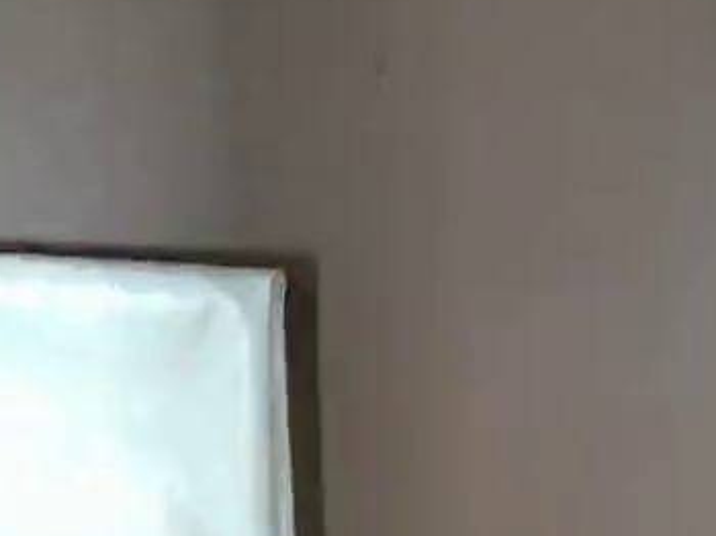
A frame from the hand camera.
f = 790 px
The range from the camera to the point at x=289, y=430 is 492 mm.
The depth at the point at x=273, y=219 is 448 mm.
Looking through the camera, the point at x=463, y=324 is about 447 mm away.
Seen from the camera, the point at x=328, y=258 lies at a depth of 449 mm.
Measured in 3D, the distance from the point at x=289, y=430 to the point at x=385, y=78 is 222 mm.
The point at x=680, y=297 lies at roughly 418 mm from the camera.
